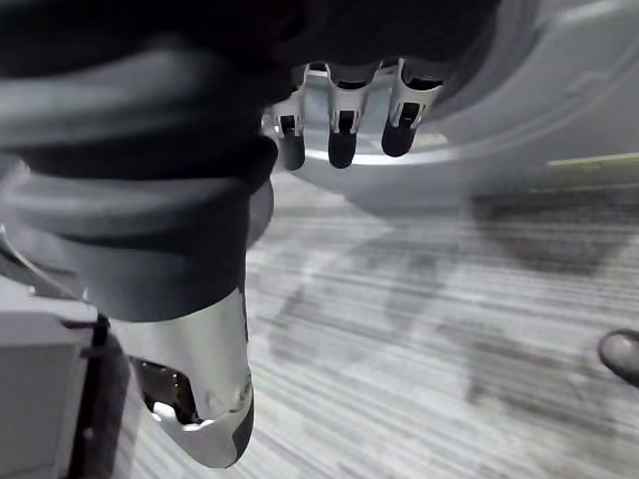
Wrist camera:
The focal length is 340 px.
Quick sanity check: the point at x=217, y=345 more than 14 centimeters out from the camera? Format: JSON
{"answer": false}
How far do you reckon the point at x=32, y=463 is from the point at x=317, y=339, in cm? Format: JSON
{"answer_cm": 101.5}
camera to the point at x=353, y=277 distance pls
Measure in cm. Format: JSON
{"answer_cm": 74.4}
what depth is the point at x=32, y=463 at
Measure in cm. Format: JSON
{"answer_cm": 98.3}
